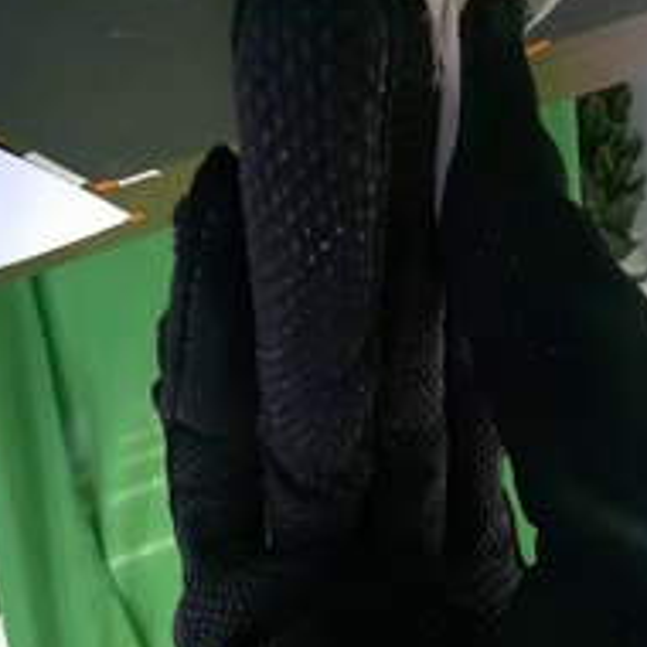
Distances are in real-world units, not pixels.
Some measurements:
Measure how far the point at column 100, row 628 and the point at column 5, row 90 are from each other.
132.4 centimetres
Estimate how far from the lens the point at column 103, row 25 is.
12.3 centimetres
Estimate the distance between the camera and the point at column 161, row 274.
120.8 centimetres
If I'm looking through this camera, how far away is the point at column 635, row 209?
243.0 centimetres
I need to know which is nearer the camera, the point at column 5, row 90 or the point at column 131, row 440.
The point at column 5, row 90
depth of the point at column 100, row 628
118.6 centimetres
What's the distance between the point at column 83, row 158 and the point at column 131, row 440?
115.1 centimetres
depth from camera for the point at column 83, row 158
19.1 centimetres
